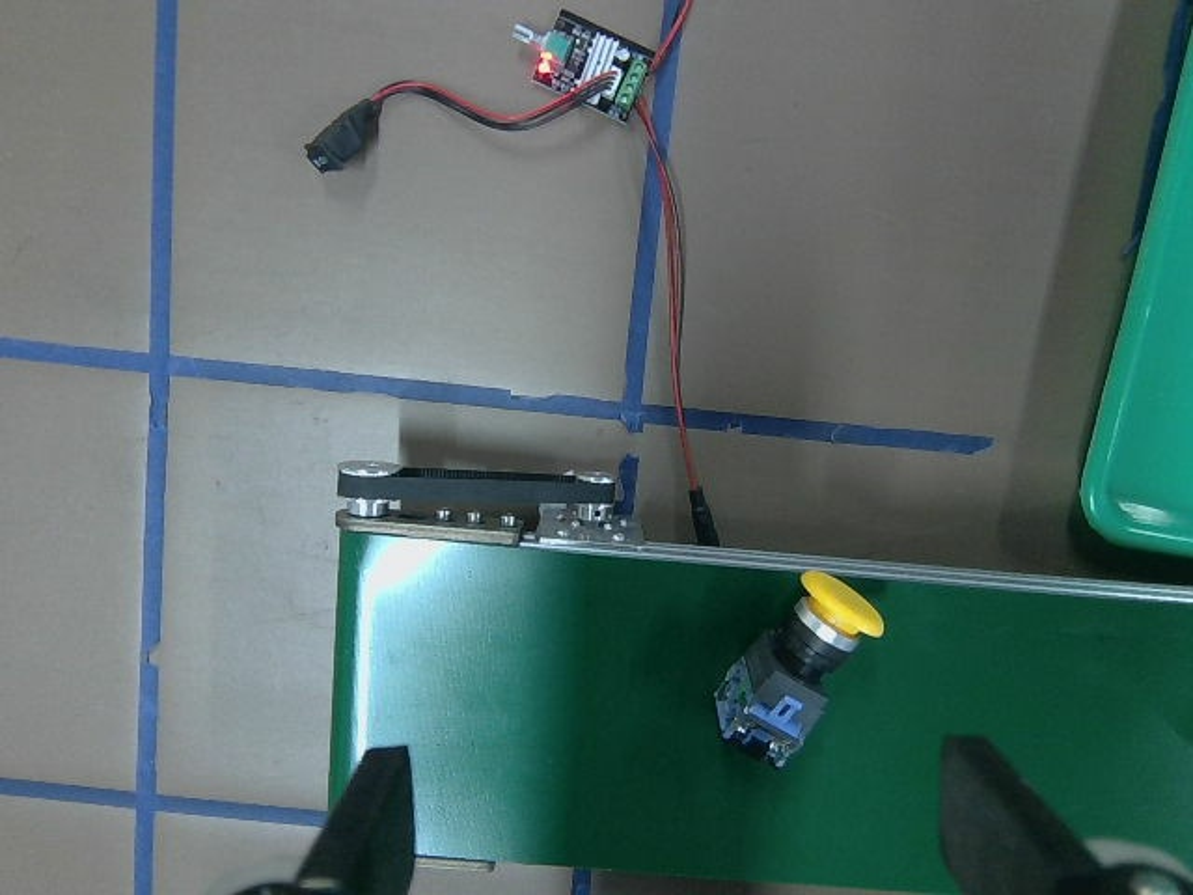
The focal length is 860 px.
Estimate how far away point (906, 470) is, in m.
0.443
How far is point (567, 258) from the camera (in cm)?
42.7
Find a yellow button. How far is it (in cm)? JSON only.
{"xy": [834, 601], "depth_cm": 34.2}
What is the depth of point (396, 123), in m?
0.417
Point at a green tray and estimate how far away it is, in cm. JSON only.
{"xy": [1138, 483], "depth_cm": 43.9}
